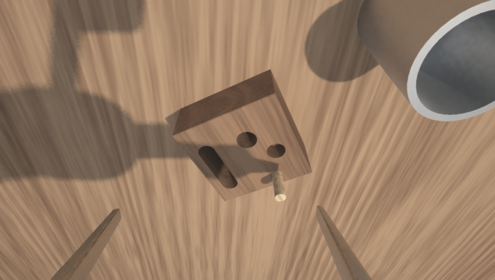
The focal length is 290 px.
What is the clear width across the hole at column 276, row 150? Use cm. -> 1.2 cm.
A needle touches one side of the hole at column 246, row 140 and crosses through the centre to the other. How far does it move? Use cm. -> 1.3 cm.
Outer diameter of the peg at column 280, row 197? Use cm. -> 0.7 cm.
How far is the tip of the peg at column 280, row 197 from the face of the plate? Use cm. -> 2.0 cm.
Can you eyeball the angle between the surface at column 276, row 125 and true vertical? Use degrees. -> 90 deg.
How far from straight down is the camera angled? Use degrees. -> 38 deg.
